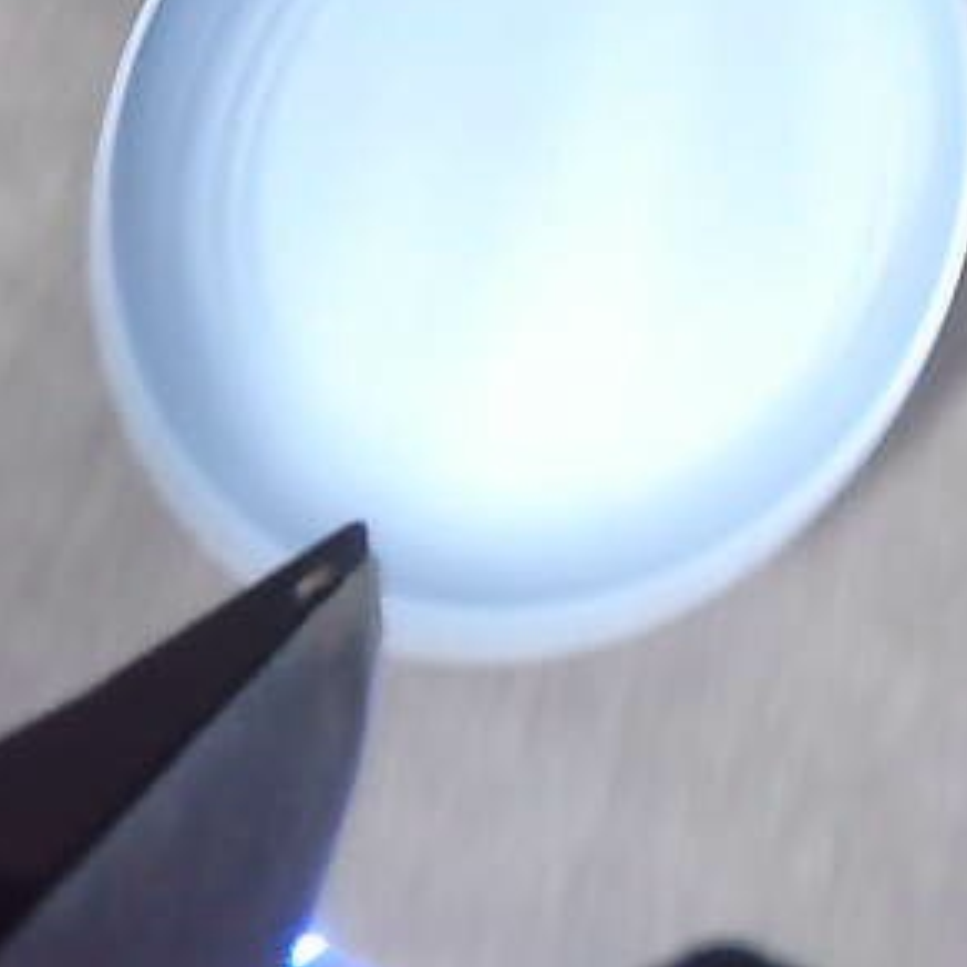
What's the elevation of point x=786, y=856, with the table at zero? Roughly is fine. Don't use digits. Zero millimetres
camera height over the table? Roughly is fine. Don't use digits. Two hundred ninety-nine millimetres
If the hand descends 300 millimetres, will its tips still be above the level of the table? No
